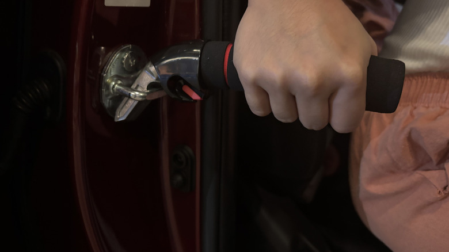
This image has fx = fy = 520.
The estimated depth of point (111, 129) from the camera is 41.8cm.
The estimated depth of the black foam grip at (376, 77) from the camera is 30.8cm.
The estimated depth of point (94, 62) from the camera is 38.9cm.
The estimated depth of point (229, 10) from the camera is 40.7cm.
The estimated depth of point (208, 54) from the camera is 35.3cm.
